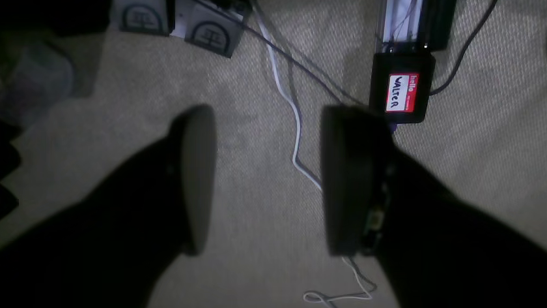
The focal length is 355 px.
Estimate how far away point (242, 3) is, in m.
0.615
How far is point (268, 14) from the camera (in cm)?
63.7
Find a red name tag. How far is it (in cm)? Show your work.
Pixel: (403, 90)
Opposite edges: (399, 113), (404, 73)
Apparent size = √((404 - 399)² + (113 - 73)²) = 40 px
Real size ≈ 6.8 cm
Depth = focal length · real size / apparent size = 355 · 6.8 / 40 = 60.4 cm
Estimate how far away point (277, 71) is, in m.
0.695
